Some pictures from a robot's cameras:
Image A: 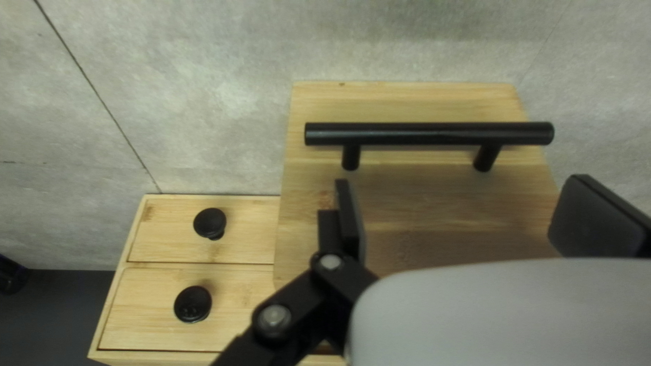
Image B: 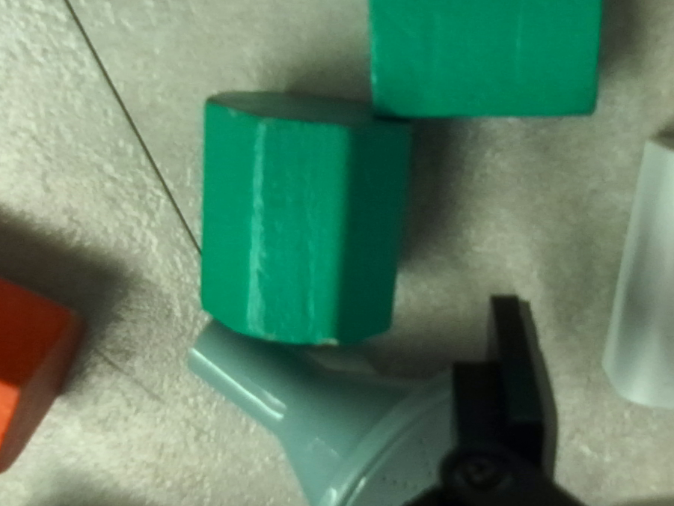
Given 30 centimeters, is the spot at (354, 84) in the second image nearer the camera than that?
yes

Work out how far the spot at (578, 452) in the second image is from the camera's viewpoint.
roughly 19.0 centimeters

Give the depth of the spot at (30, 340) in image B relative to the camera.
roughly 16.3 centimeters

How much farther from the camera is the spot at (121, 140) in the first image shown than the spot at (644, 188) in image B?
16.0 centimeters

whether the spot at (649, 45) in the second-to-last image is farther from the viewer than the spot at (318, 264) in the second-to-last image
yes

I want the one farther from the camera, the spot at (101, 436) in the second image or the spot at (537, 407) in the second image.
the spot at (101, 436) in the second image

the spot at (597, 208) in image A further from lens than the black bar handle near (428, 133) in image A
no

